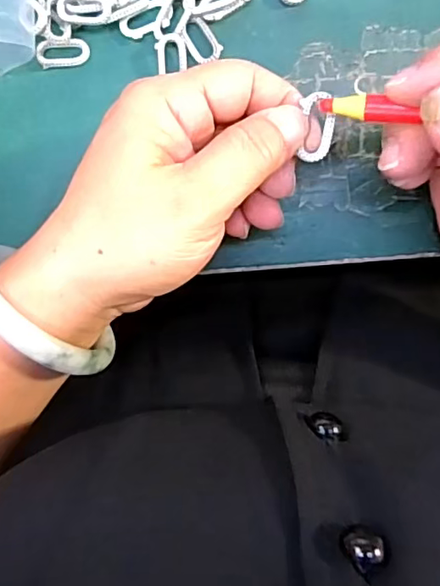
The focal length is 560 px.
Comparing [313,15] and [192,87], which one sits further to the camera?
[313,15]

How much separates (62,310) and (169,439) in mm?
55

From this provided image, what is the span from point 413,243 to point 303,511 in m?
0.134

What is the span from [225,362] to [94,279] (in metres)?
0.090

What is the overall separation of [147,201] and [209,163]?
2.4 centimetres

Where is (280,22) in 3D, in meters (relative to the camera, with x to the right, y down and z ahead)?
(0.027, -0.120, 0.236)

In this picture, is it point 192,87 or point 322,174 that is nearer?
point 192,87

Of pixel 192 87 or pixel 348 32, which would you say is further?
pixel 348 32

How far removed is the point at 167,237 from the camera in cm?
17.4

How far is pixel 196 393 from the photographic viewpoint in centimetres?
24.2

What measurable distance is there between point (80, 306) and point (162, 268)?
33mm

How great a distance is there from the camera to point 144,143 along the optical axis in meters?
0.174

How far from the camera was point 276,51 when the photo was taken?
23.7 centimetres

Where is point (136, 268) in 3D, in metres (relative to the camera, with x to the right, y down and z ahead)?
(-0.027, -0.009, 0.177)

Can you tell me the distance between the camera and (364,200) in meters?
0.246

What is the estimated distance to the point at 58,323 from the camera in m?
0.190

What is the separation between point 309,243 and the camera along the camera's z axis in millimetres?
248

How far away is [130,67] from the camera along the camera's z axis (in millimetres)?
241

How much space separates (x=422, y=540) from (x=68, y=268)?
0.399 feet

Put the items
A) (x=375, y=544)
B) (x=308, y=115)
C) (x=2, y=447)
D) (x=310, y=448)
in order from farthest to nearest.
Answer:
(x=2, y=447) → (x=308, y=115) → (x=310, y=448) → (x=375, y=544)

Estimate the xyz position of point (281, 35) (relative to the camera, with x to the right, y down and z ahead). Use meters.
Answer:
(0.027, -0.114, 0.237)

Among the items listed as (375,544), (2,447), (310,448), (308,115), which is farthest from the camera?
(2,447)

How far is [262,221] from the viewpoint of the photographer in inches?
8.49
